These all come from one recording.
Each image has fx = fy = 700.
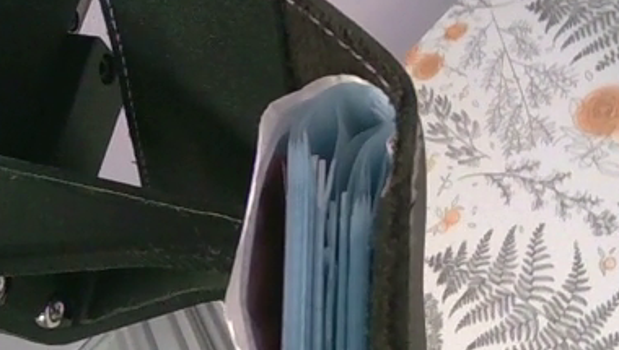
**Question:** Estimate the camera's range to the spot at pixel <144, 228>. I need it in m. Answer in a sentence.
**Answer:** The camera sees the spot at pixel <144, 228> at a depth of 0.11 meters.

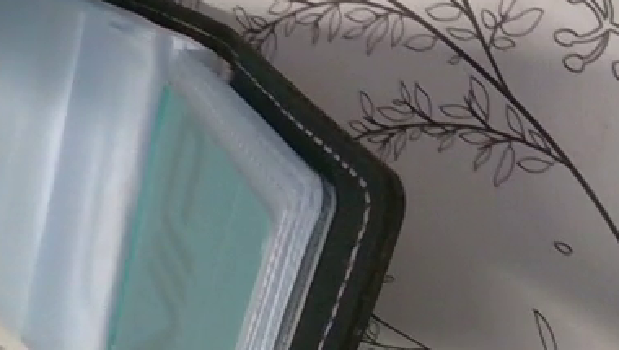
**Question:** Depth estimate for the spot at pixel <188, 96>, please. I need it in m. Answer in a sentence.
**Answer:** Seen from the camera, the spot at pixel <188, 96> lies at a depth of 0.13 meters.

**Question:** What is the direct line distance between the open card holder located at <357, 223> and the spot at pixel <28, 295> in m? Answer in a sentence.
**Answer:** distance from the open card holder located at <357, 223> to the spot at pixel <28, 295> is roughly 0.12 meters

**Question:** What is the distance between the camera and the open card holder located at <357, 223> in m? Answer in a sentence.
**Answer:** In camera coordinates, the open card holder located at <357, 223> has a depth of 0.09 meters.

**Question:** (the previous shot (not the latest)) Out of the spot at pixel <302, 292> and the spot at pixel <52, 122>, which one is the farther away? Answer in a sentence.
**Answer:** Between the spot at pixel <52, 122> and the spot at pixel <302, 292>, the one that lies farther from the camera is the spot at pixel <52, 122>.

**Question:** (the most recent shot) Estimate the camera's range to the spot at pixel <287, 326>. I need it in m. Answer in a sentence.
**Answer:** The depth at the spot at pixel <287, 326> is 0.10 meters.

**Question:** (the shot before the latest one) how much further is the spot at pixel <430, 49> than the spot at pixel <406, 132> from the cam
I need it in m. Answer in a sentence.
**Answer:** With the spot at pixel <406, 132> set to zero depth, the spot at pixel <430, 49> sits at 0.54 meters.

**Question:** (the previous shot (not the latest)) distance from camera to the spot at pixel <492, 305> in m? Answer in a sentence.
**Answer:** Measured from the camera, the spot at pixel <492, 305> is 0.46 meters away.

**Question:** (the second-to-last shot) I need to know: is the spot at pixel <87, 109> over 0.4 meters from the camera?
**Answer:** No

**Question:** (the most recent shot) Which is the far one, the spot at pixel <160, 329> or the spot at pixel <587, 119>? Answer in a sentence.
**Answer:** For the spot at pixel <160, 329> versus the spot at pixel <587, 119>, the deeper object is the spot at pixel <160, 329>.

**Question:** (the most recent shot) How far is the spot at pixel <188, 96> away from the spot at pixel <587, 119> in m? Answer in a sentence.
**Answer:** Taking depth into account, the spot at pixel <188, 96> and the spot at pixel <587, 119> are 0.07 meters apart.

